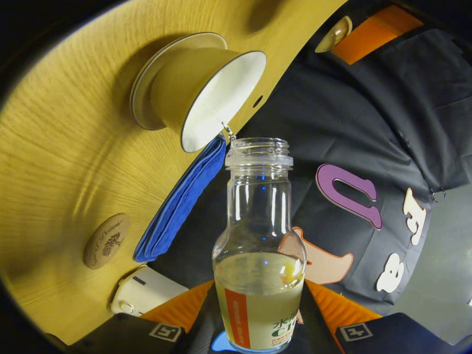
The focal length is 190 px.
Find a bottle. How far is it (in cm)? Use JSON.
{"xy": [258, 271], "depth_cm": 9.3}
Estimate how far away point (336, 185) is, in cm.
67.0
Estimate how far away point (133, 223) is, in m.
0.273
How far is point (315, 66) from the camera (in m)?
0.604
